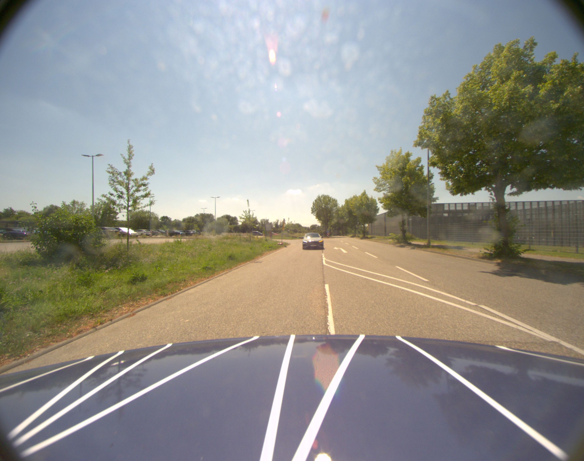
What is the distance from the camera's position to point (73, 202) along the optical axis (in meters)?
50.9

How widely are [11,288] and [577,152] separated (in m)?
16.4

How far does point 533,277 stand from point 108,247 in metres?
16.0

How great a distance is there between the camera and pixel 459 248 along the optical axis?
53.6 feet

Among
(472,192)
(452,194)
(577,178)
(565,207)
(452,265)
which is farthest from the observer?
(565,207)

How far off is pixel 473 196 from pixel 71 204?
76.1 m

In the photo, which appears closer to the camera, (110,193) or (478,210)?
(110,193)

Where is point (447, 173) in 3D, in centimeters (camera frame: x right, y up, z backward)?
(814, 313, -1084)

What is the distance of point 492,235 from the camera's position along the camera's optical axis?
9.14 metres

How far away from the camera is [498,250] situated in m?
8.83

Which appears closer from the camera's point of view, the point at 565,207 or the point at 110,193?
the point at 110,193

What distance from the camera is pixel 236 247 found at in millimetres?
17332

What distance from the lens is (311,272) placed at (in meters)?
8.52

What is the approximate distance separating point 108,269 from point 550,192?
1685cm

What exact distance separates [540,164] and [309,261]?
9822 mm

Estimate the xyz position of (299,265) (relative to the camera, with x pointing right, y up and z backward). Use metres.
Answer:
(0.33, -1.62, -10.28)

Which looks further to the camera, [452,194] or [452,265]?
[452,194]

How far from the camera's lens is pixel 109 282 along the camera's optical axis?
579cm

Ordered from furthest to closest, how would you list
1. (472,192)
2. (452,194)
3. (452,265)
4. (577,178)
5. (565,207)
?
(565,207) > (452,194) > (472,192) > (452,265) > (577,178)

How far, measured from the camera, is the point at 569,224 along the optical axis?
11097 mm

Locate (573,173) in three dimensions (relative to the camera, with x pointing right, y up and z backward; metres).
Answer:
(9.46, 1.99, -6.92)

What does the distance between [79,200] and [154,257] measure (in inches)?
2567

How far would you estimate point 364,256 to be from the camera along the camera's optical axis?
43.0 ft
